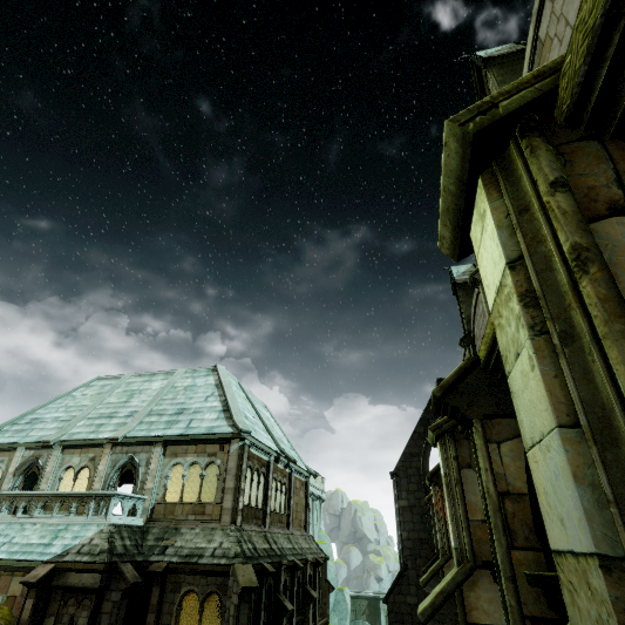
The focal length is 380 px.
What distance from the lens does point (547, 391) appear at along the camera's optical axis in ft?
4.59

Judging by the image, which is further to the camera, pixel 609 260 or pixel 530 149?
pixel 530 149

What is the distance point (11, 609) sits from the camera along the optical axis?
1380 cm

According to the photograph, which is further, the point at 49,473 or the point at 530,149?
the point at 49,473

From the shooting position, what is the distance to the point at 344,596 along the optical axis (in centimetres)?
3617

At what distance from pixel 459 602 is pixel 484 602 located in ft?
1.25

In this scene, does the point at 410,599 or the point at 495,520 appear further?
the point at 410,599

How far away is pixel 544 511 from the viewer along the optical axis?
5.04 ft

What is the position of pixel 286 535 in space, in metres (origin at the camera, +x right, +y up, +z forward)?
(-1.58, -13.48, 22.09)

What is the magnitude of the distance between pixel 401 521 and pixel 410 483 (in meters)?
2.16

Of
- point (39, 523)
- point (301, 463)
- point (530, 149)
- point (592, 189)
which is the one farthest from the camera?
point (301, 463)

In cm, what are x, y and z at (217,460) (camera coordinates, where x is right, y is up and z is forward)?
(-473, -737, 1829)

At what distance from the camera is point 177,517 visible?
17.3 m

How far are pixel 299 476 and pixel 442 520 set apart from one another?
17.8 meters

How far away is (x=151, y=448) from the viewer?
1940 centimetres

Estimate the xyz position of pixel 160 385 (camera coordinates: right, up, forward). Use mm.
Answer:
(-10361, -4996, 25184)

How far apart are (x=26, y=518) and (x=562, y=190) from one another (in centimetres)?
2278

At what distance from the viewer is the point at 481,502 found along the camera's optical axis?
617 cm

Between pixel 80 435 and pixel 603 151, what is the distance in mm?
25324

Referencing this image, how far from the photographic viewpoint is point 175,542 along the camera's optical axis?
52.7ft

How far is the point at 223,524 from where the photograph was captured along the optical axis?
16.5 m

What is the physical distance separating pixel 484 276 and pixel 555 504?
1.20 metres

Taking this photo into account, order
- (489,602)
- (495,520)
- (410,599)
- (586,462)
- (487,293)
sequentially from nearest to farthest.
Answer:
1. (586,462)
2. (487,293)
3. (495,520)
4. (489,602)
5. (410,599)
